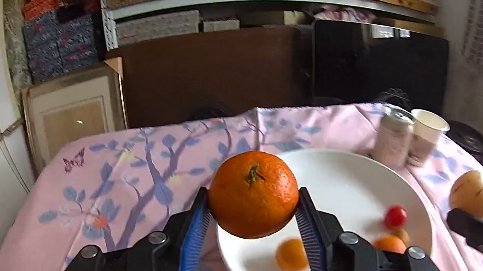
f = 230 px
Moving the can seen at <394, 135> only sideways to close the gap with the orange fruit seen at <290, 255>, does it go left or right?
left
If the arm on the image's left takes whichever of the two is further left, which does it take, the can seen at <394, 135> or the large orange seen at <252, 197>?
the large orange
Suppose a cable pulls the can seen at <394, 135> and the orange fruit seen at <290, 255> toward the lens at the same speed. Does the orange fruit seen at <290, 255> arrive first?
yes
